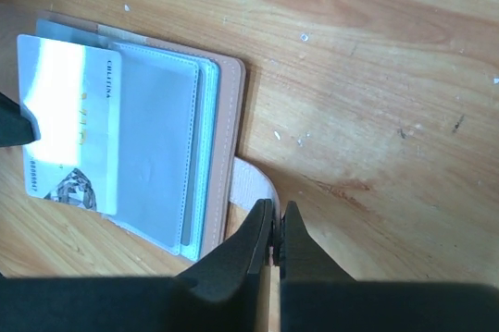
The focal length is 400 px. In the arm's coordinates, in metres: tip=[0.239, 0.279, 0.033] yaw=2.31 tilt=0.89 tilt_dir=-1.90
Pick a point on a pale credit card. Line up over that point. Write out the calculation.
Pale credit card: pixel (69, 72)
Going straight down, the gripper lands at: (300, 202)
Offset right in the image ≈ -0.113 m
Offset up in the image ≈ 0.056 m
Image right, in the arm's axes = (cos(yaw), sin(yaw)) = (cos(2.31), sin(2.31)) = (-0.674, 0.739)
Image up, in the arm's axes = (-sin(yaw), cos(yaw)) = (-0.739, -0.674)
Move = offset right · image right + offset up · image up = -0.113 · (-0.674, 0.739) + 0.056 · (-0.739, -0.674) = (0.035, -0.121) m
New position = tip + move = (0.239, 0.279) + (0.035, -0.121) = (0.274, 0.158) m
Distance to move = √(0.035² + (-0.121)²) = 0.126 m
Lined up to begin with (within 0.02 m)? 0.126 ≥ 0.02, so no
